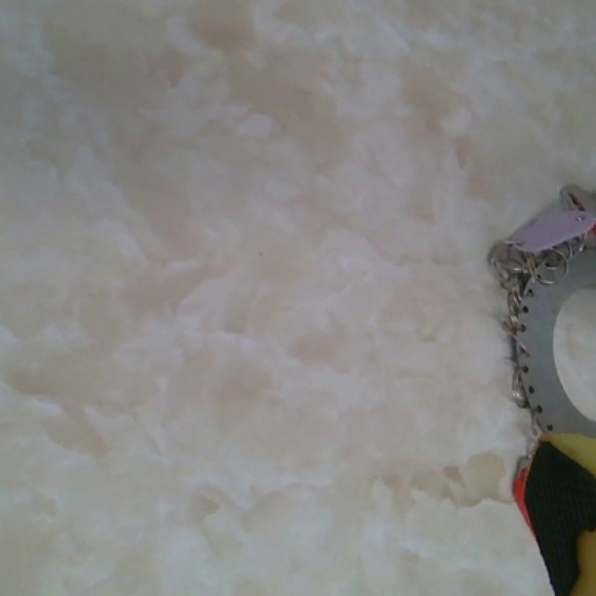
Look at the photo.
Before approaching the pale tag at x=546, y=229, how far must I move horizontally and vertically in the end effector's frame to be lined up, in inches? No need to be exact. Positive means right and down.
(7, 3)
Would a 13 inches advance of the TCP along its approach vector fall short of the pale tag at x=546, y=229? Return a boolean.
False
